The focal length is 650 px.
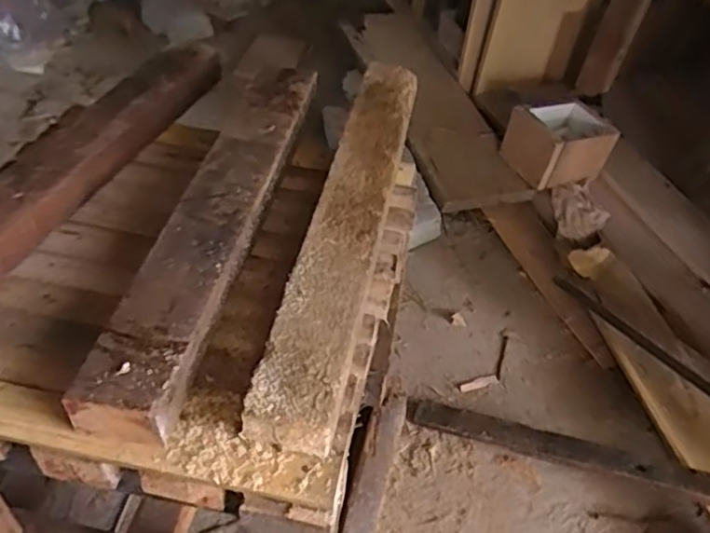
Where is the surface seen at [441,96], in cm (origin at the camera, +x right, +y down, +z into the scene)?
(17.6, -34.7, 132.9)

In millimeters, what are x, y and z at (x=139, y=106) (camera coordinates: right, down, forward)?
(-205, -152, 618)

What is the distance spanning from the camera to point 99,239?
540mm

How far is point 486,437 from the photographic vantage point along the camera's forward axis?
2.813 ft

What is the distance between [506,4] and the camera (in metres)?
1.340

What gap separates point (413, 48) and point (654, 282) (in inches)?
30.32

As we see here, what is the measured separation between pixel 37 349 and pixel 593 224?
0.956m

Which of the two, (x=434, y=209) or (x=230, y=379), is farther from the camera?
(x=434, y=209)

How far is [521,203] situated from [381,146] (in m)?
0.664

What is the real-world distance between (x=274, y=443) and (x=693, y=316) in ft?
2.794

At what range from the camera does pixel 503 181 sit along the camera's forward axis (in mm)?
1232

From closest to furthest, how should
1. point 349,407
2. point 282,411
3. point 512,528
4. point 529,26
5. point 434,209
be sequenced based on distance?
1. point 282,411
2. point 349,407
3. point 512,528
4. point 434,209
5. point 529,26

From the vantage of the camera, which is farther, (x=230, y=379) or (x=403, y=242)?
(x=403, y=242)

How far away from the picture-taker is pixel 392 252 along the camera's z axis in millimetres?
565

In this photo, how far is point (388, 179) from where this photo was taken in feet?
1.885

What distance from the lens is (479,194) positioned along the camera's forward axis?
1.202 meters

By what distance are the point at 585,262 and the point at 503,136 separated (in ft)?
0.998

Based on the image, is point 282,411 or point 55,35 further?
point 55,35

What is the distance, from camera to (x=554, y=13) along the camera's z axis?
1388 millimetres

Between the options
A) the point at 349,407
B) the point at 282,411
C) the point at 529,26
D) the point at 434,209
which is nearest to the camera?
the point at 282,411

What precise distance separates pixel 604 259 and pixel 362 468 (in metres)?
0.581

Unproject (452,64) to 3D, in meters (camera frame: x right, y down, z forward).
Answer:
(0.233, -0.483, 1.558)

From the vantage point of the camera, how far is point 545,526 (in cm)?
80.9
